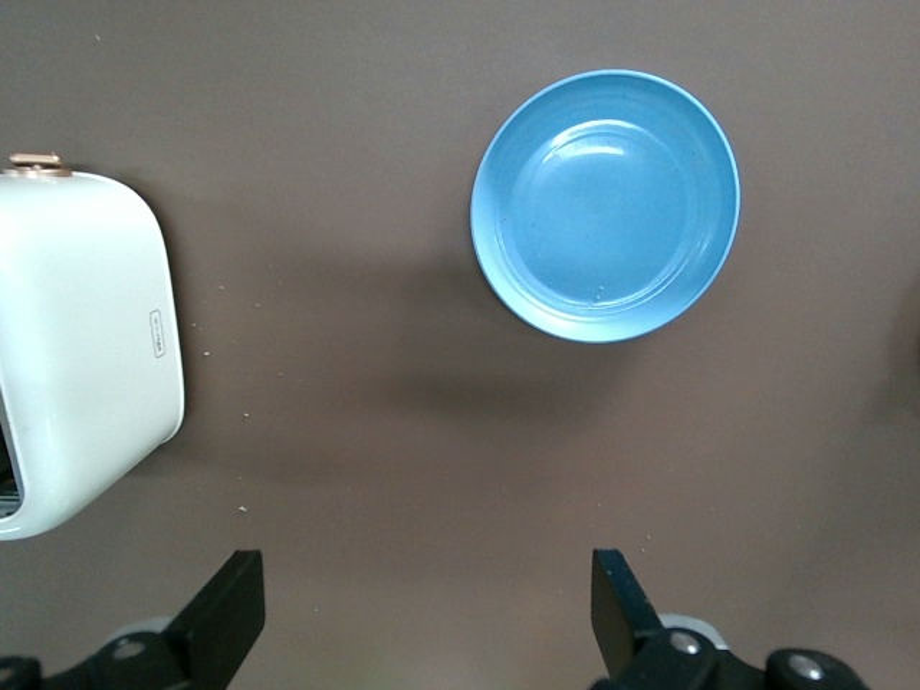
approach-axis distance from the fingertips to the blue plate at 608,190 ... 27.9 centimetres.
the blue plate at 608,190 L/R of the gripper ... Right.
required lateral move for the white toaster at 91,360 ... Left.
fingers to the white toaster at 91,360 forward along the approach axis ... 20.1 centimetres.
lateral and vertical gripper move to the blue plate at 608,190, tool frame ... 12.1 centimetres right, 16.2 centimetres up.
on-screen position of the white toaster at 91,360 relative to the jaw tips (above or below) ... Above.
